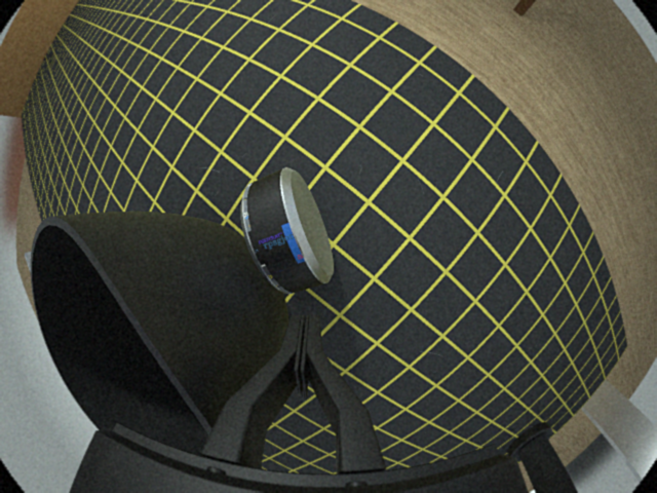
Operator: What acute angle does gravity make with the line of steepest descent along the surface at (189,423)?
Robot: 4 degrees
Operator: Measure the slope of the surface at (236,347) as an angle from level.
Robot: 89 degrees
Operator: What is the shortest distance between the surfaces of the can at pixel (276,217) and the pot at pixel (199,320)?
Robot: 1.4cm
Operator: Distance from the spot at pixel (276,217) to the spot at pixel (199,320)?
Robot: 6.6cm
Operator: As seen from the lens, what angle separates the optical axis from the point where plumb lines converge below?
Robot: 11 degrees
